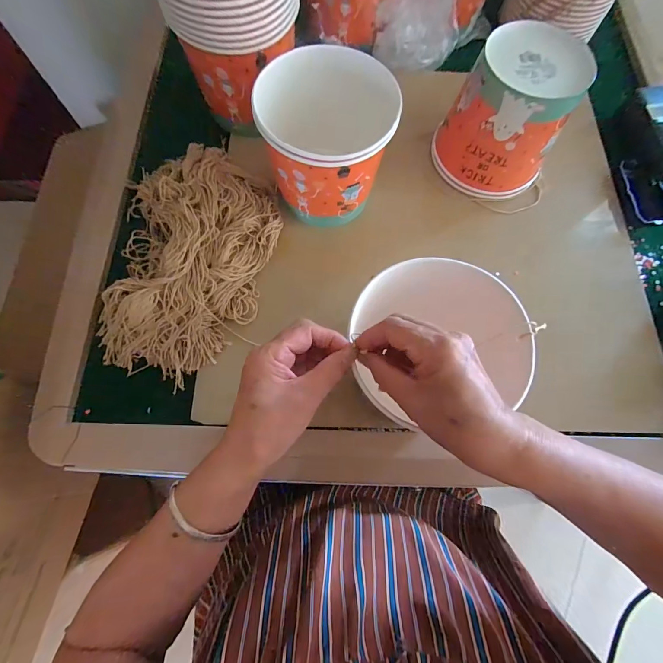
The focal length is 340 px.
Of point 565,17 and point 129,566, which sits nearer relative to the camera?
point 129,566

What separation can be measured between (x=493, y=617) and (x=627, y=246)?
1.648ft

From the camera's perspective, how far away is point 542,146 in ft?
1.441

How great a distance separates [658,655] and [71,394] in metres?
0.668

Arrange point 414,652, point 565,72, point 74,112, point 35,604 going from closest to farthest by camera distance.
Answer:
1. point 414,652
2. point 565,72
3. point 35,604
4. point 74,112

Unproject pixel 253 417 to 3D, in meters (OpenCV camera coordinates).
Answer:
(-0.056, 0.061, 0.245)

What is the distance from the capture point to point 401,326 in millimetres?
249

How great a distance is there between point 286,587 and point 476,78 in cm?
58.6

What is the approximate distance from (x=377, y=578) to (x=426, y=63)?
2.378 ft

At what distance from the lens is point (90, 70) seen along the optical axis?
97.2cm

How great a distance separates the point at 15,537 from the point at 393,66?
36.47 inches

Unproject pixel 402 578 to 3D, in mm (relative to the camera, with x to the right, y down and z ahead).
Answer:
(65, 225, 311)

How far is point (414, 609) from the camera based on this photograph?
0.280 m

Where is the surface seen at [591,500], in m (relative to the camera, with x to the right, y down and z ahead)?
(0.163, 0.106, 0.215)

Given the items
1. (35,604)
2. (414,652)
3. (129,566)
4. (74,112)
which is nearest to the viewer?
(414,652)

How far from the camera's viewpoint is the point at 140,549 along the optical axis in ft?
0.885

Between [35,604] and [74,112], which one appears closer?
[35,604]

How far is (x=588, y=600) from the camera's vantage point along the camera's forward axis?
28.93 inches

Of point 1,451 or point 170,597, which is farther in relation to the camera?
point 1,451

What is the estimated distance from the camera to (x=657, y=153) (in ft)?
1.676

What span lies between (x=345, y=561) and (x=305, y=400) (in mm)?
179

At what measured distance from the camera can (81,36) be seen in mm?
919

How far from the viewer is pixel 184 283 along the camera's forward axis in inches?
15.96
